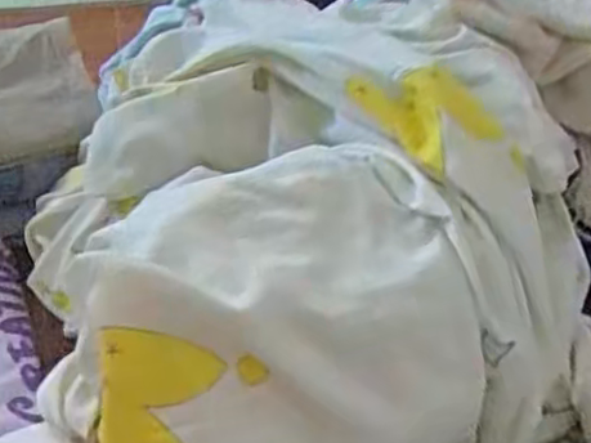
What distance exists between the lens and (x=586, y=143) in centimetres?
72.4

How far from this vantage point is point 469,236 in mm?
522

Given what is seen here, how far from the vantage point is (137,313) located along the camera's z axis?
0.448 meters

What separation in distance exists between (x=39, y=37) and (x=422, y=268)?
503 mm

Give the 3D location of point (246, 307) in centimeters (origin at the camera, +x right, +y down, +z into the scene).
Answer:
(-2.8, 4.5, 45.0)

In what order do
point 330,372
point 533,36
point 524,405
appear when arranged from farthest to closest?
point 533,36, point 524,405, point 330,372

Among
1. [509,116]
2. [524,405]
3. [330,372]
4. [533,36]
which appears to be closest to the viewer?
[330,372]

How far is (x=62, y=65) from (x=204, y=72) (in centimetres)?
22.9

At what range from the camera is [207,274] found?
45.7 cm

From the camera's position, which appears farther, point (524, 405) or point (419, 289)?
point (524, 405)

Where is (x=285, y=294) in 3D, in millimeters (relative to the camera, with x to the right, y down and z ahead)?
(-8, 38, 454)

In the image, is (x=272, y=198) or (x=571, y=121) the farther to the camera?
(x=571, y=121)

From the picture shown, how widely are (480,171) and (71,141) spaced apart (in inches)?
14.92

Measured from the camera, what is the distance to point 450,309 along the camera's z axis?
1.609 ft

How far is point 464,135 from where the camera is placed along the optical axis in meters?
0.546

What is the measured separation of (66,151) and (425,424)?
1.353 feet

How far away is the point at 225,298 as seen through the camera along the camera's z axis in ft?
1.470

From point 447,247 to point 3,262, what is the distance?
0.446 m

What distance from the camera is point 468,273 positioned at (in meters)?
0.500

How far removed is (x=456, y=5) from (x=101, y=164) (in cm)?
30.9

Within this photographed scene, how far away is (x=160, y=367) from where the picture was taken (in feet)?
1.427

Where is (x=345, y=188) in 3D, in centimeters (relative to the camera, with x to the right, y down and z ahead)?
(2.8, -2.0, 51.7)
